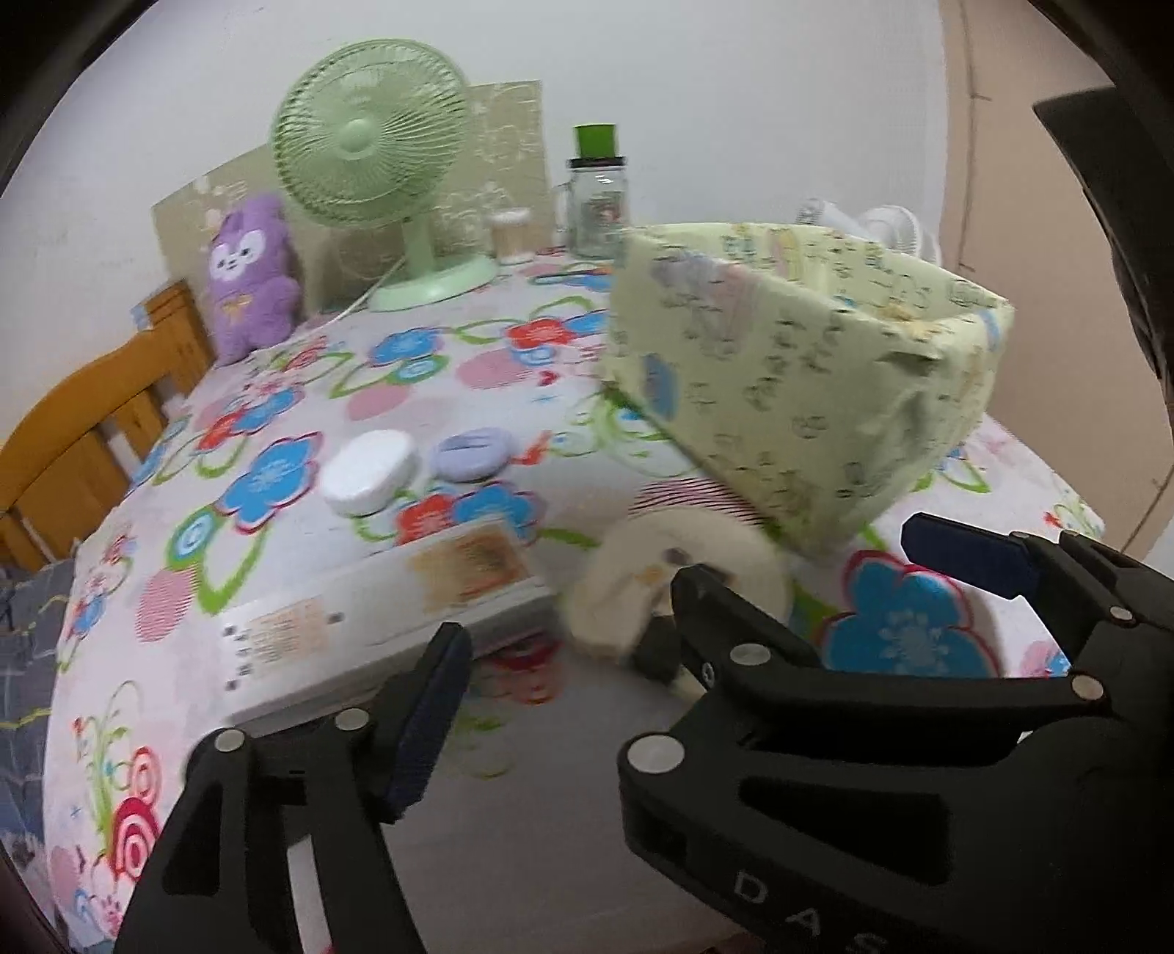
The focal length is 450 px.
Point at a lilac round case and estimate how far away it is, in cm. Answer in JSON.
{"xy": [472, 456], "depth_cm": 21.1}
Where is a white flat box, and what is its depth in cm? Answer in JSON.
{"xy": [381, 610], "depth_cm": 13.0}
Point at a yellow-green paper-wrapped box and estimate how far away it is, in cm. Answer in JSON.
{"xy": [807, 382], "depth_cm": 12.6}
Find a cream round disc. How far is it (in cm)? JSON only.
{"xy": [660, 566], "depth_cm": 15.7}
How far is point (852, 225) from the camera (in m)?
0.548
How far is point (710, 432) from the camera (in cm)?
18.6
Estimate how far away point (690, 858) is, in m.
0.045
